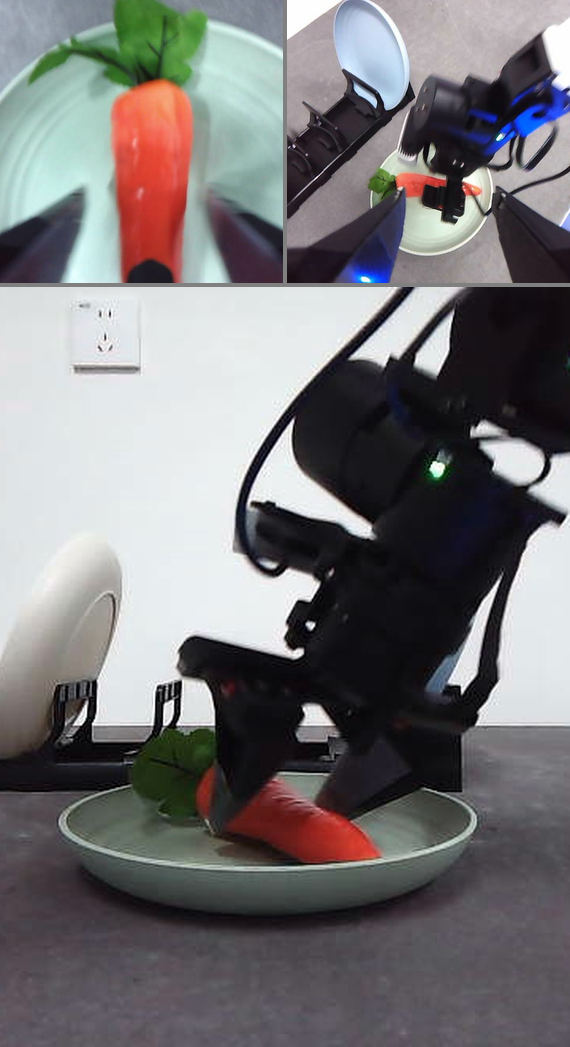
To line the hand up with the blue plate near (373, 52), how far left or right, and how far up or down, in millimetres? Answer in a sentence. -> Relative to where the gripper currently aims, the blue plate near (373, 52) lies 144 mm left and 52 mm up.
How far does the arm still need to advance before the fingertips are even with the blue plate near (373, 52), in millimetres? Answer in a sentence. -> Along where the gripper points, the separation between its tips and the blue plate near (373, 52) is 418 mm.
